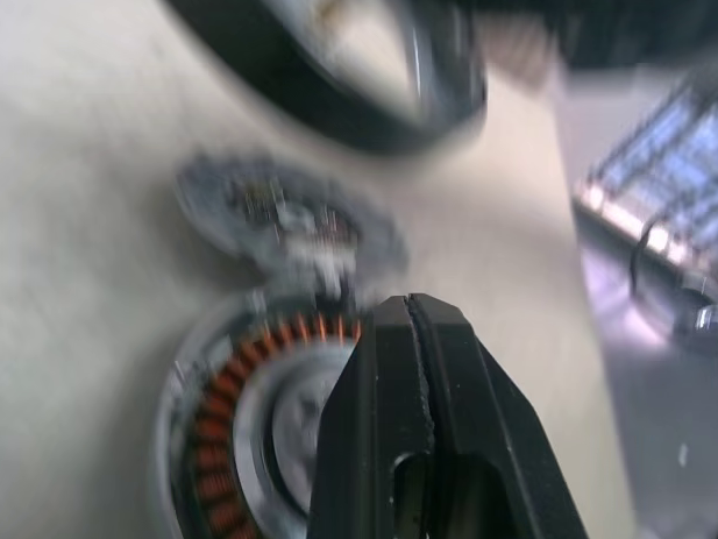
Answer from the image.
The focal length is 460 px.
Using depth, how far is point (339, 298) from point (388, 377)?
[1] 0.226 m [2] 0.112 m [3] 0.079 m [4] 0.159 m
3
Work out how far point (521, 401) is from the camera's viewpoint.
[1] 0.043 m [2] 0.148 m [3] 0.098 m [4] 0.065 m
4
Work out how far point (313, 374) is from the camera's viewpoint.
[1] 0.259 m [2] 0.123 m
2
